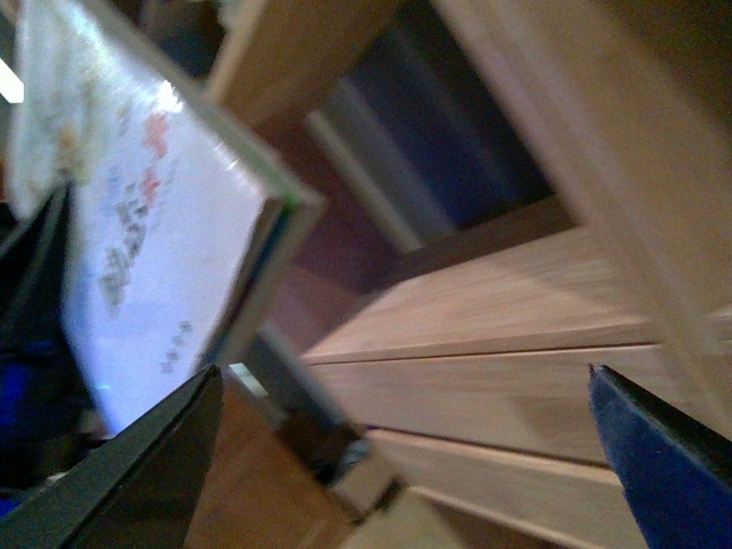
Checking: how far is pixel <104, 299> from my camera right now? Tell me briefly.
The camera's distance to pixel <104, 299> comes out to 19.3 cm.
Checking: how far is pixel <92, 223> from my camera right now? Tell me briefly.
The camera's distance to pixel <92, 223> comes out to 19.7 cm.
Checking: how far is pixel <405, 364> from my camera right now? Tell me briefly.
The camera's distance to pixel <405, 364> comes out to 54.2 cm.
